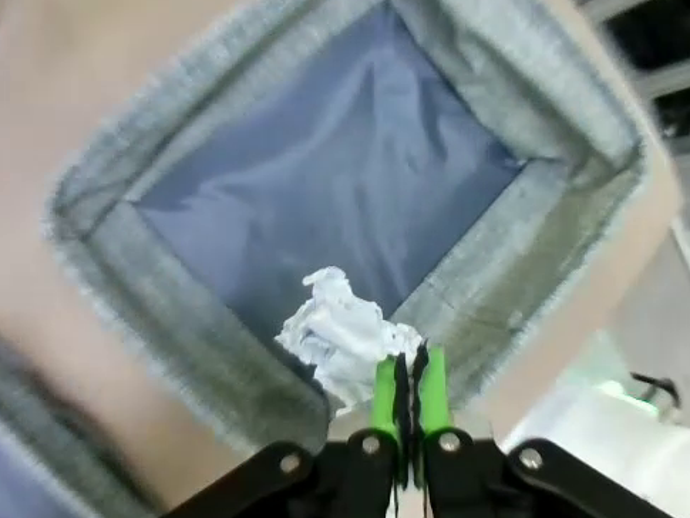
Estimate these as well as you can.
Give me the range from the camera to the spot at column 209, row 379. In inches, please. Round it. 11
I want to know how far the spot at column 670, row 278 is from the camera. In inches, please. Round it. 62
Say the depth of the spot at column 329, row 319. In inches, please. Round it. 6
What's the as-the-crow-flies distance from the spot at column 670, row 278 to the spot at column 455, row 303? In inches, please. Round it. 65
